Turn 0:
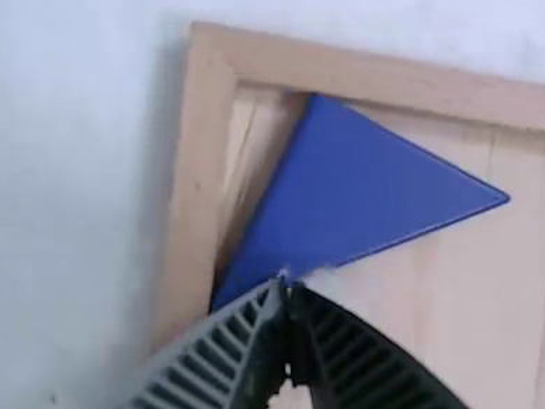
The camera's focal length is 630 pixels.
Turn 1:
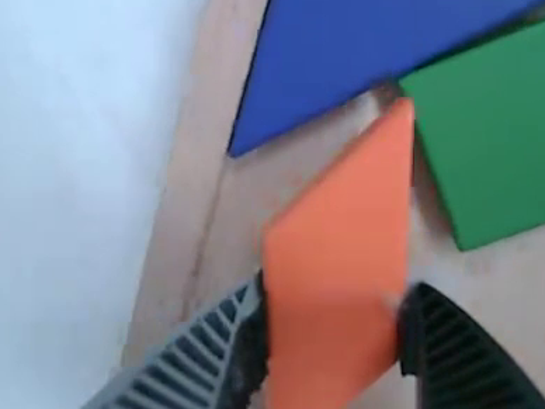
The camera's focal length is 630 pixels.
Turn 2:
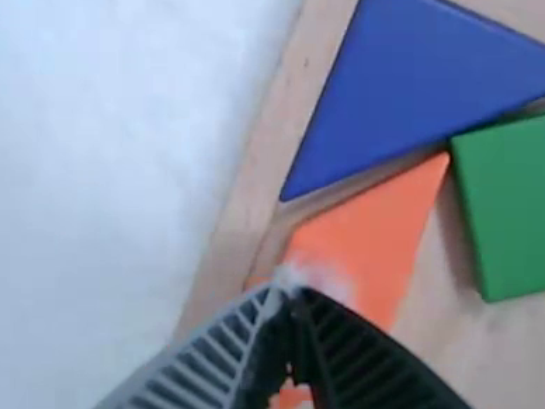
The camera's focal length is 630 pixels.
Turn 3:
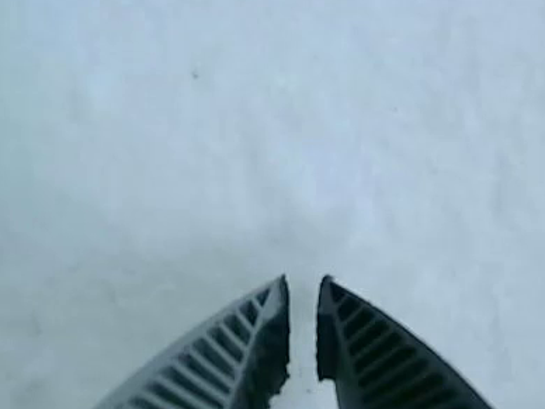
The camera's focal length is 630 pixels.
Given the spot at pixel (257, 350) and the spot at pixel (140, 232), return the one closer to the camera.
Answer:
The spot at pixel (257, 350).
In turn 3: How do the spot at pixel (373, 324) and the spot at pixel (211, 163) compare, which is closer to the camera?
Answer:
The spot at pixel (373, 324).
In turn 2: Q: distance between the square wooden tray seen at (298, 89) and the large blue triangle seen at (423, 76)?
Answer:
Roughly 2.5 cm.
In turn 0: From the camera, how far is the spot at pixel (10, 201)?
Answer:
Roughly 13.0 cm.
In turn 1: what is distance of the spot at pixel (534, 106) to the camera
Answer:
Roughly 10.8 cm.
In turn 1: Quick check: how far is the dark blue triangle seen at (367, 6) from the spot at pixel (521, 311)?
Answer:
Roughly 7.1 cm.
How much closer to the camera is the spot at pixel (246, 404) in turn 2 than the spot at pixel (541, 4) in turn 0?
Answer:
4.2 cm.
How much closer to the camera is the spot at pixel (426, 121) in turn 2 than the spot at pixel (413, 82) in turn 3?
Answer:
2.3 cm.
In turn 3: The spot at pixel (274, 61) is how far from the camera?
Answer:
Roughly 14.9 cm.
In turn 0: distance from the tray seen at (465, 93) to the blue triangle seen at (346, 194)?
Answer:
Roughly 3.5 cm.
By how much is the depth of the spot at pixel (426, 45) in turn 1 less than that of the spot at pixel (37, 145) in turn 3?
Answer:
4.7 cm.
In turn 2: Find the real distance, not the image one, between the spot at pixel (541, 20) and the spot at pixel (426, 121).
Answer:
Roughly 2.9 cm.
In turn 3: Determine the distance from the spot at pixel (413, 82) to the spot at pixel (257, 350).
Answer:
Roughly 7.3 cm.
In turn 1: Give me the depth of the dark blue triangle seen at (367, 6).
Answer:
Roughly 10.7 cm.
